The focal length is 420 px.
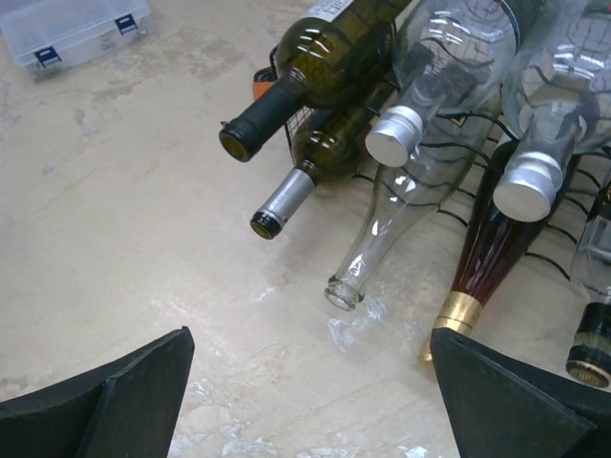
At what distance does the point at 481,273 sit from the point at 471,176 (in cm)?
15.0

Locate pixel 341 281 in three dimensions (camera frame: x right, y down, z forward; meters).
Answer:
(0.029, 0.043, 0.331)

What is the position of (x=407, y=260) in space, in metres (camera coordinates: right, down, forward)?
(0.100, 0.032, 0.404)

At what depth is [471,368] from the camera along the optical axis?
0.107 metres

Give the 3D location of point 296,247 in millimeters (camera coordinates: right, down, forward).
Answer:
(-9, 19, 425)

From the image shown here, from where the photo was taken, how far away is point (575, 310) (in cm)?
36.2

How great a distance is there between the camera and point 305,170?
0.398 meters

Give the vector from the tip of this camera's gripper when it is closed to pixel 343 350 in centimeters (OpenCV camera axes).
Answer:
(3.1, 7.0, 21.9)

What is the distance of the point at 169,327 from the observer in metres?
0.394

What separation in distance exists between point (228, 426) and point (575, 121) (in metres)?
0.344

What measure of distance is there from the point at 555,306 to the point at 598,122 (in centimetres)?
17.6

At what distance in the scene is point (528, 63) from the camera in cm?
28.8

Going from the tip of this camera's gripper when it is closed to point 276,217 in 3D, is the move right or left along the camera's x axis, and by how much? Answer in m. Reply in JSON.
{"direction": "left", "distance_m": 0.028}

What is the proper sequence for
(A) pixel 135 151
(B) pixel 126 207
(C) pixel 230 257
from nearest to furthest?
(C) pixel 230 257 → (B) pixel 126 207 → (A) pixel 135 151

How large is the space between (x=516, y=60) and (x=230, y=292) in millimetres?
314

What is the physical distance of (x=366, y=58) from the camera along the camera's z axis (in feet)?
1.114

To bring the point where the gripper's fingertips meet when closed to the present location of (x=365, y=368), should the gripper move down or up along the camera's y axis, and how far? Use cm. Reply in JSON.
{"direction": "down", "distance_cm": 8.3}

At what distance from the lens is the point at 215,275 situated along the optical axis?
41.9 centimetres

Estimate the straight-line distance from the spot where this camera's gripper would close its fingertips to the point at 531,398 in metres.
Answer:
0.080

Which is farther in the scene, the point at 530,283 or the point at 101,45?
the point at 101,45

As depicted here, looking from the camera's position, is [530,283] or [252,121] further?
[530,283]

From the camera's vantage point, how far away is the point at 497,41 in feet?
0.975

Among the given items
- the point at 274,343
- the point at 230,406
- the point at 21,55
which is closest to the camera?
the point at 230,406

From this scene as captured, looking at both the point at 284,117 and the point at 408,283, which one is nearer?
the point at 284,117

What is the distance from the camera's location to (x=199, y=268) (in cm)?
42.4

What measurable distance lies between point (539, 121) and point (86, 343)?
42.5cm

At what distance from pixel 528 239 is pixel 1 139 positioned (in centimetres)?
64.5
